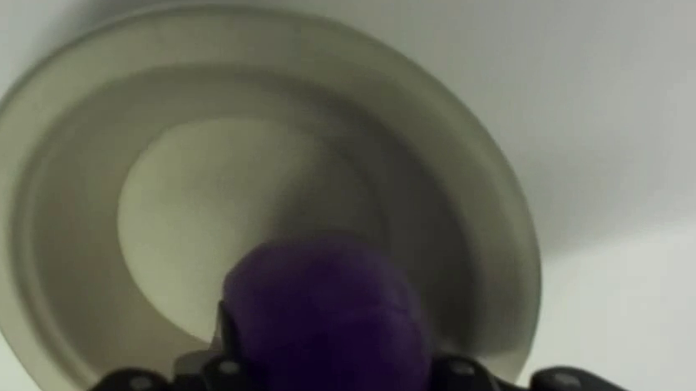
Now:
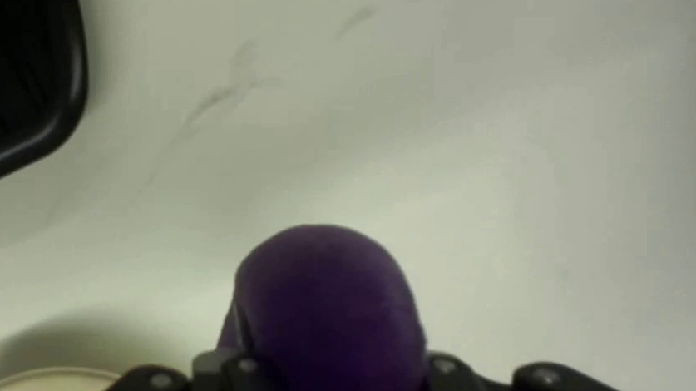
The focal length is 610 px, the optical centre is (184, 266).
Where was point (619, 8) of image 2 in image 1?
out of view
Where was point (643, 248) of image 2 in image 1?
out of view
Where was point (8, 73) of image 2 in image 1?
out of view
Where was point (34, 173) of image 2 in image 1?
out of view
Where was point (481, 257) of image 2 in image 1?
out of view
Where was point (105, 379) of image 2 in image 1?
[272, 25]
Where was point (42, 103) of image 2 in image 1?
out of view
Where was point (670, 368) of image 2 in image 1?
out of view
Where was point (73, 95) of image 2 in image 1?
out of view
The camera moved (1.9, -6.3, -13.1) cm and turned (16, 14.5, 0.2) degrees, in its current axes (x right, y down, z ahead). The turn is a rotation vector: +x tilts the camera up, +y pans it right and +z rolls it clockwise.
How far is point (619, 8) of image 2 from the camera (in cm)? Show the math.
Same point in image 1: out of view, so can't triangulate
Depth by eye ~ 25.5 cm
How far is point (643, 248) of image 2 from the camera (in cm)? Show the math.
Same point in image 1: out of view, so can't triangulate
Depth by eye ~ 27.9 cm
